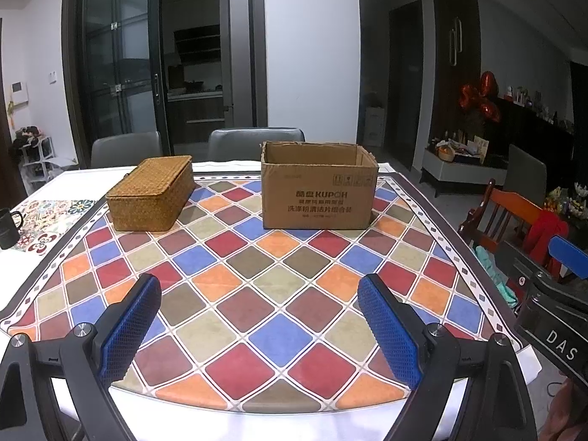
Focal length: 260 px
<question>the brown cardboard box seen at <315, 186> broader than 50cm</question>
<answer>Nope.</answer>
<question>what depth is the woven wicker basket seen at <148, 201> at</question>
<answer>I'd say 52.2cm.</answer>
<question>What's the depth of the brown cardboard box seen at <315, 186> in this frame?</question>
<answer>Maybe 49.3cm.</answer>
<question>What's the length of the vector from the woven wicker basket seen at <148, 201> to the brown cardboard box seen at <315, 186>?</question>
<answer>They're about 34.8cm apart.</answer>
